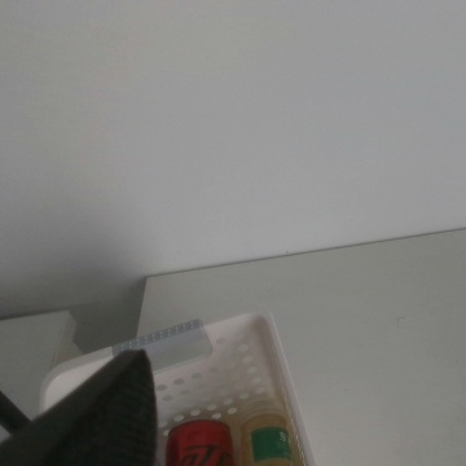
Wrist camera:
The side offset from the fingertips to the can seen at (198,447) works out to 101 millimeters to the left.
To aim the arm at the bottle seen at (264,427), jog it 49 millimeters to the left and 250 millimeters down.
Measured along the approach axis, the fingertips are short of the can seen at (198,447) by 281 millimeters.
Moving straight along its axis, the tool tip reaches the level of the bottle seen at (264,427) after 293 millimeters.
